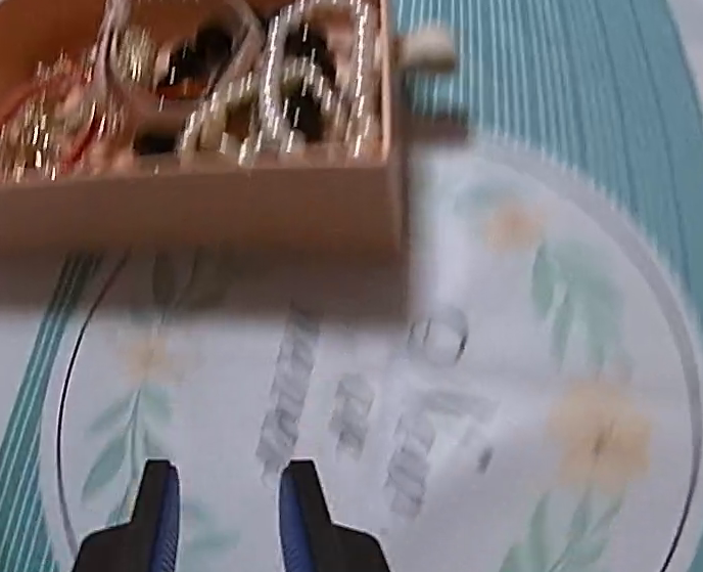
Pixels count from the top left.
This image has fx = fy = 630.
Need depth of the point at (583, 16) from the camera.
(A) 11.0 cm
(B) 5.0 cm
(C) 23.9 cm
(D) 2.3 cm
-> (C)
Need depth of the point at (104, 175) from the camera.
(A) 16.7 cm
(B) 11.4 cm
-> (A)
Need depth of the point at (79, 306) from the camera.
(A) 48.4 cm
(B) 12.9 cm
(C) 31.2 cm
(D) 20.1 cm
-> (D)
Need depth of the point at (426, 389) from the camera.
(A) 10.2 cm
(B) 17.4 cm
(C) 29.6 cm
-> (B)
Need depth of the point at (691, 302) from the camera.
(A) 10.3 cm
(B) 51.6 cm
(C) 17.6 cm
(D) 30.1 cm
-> (C)
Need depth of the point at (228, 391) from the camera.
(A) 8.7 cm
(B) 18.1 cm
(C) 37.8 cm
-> (B)
